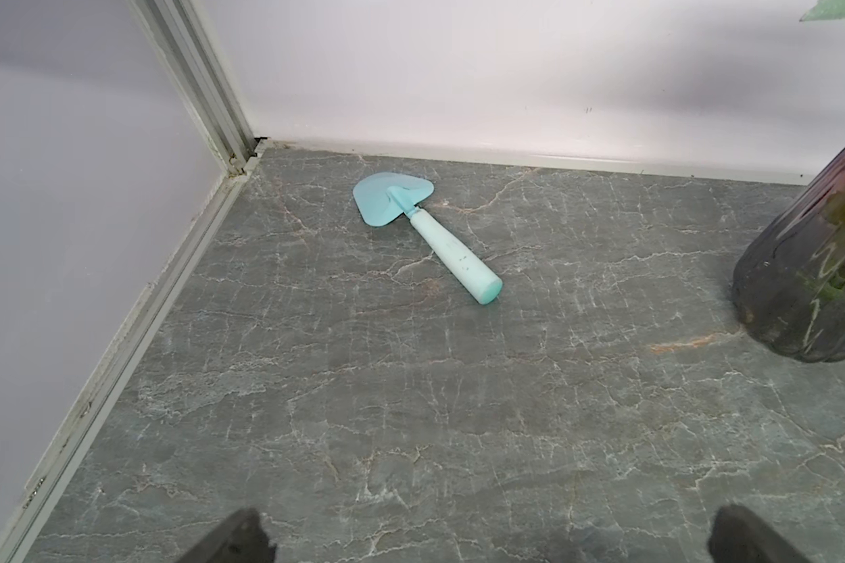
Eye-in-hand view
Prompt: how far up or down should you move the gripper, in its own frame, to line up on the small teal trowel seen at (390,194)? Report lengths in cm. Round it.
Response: Down by 4 centimeters.

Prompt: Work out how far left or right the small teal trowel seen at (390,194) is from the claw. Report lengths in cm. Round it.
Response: Left by 8 centimeters.

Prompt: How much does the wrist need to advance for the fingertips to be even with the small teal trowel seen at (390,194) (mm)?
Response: Around 352 millimeters.

